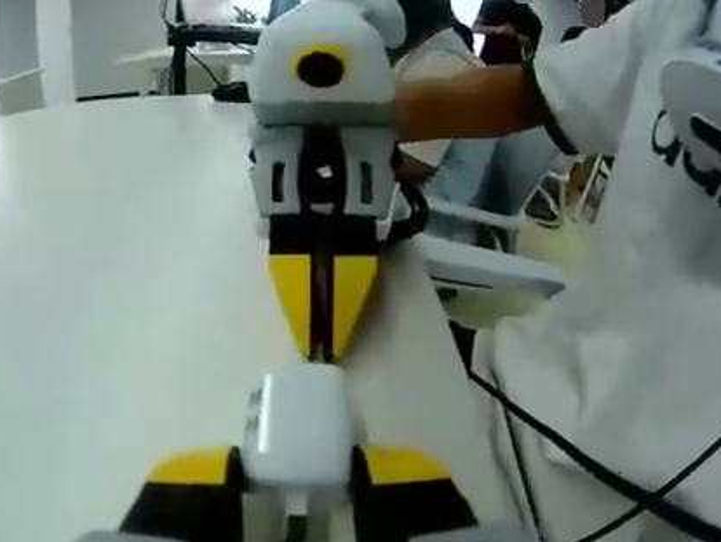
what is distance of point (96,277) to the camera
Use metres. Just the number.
0.185
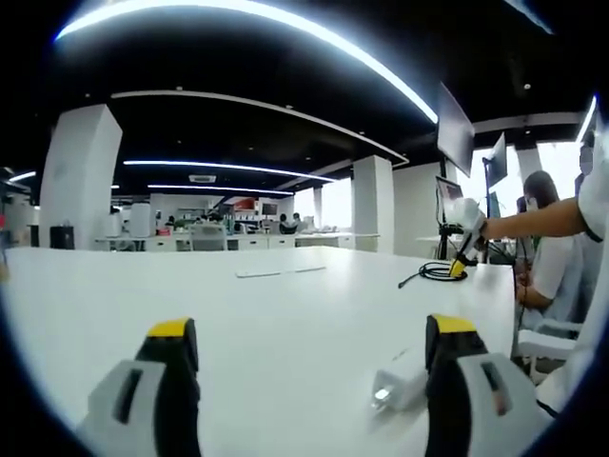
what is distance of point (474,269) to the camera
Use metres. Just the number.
0.488
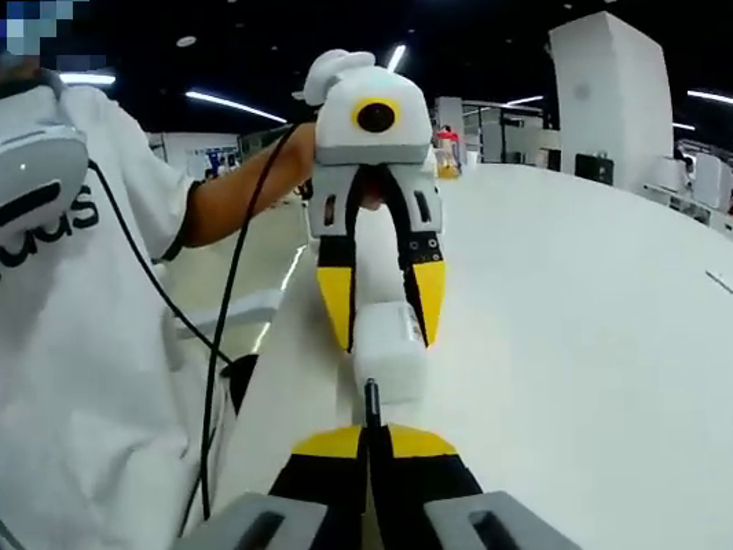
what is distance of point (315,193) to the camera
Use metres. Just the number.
0.181
